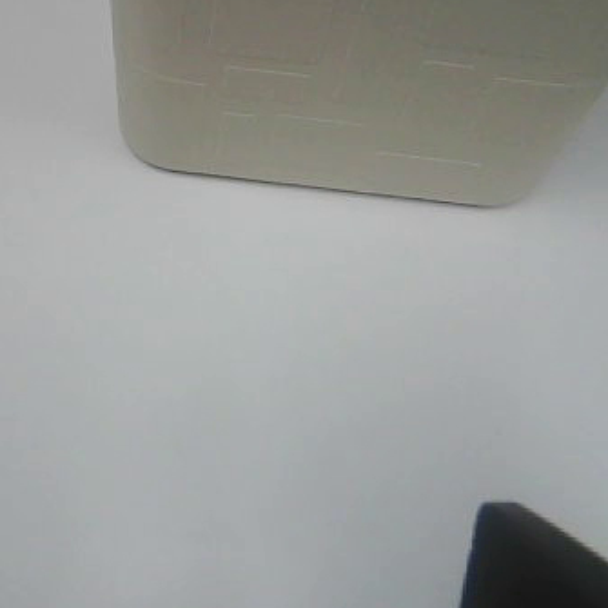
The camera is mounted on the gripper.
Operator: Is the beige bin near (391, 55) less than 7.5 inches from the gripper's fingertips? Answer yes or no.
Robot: No
